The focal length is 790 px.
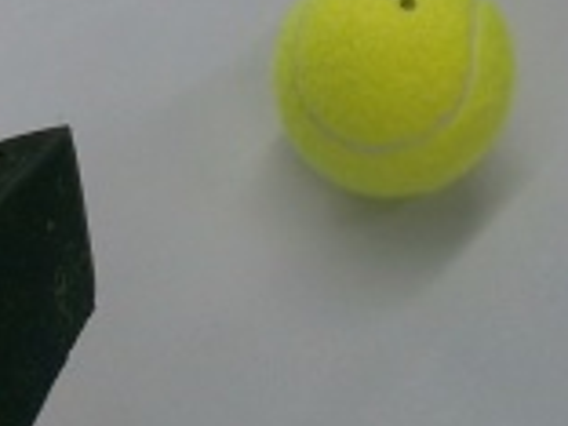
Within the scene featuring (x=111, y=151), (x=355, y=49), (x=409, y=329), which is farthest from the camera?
(x=111, y=151)

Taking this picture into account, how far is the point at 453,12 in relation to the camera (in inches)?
7.62

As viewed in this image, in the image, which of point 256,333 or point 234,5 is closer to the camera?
point 256,333

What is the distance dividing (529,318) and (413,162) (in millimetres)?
57

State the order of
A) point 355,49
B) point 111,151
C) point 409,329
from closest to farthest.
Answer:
1. point 355,49
2. point 409,329
3. point 111,151

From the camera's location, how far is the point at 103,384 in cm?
20.8

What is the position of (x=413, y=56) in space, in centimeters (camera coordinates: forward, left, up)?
(19.0, -3.2, 3.8)

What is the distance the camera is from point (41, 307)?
0.09 meters

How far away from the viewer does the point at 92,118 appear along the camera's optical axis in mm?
258

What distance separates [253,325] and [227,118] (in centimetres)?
7.3

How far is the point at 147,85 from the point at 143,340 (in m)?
0.09

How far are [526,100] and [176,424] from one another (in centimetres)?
15.1

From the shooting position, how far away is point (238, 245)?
23.0 centimetres

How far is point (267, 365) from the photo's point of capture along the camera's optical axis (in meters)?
0.21

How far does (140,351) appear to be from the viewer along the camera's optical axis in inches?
8.37

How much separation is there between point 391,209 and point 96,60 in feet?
0.37

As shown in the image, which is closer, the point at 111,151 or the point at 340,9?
the point at 340,9

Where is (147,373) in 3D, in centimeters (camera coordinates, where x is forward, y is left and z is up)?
(20.9, 3.5, -4.2)

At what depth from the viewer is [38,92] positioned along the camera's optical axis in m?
0.26

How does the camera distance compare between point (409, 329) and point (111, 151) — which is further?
point (111, 151)

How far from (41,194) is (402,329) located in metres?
0.14

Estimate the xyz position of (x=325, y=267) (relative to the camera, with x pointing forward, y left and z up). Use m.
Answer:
(0.225, -0.012, -0.016)

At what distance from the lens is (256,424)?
0.20 metres
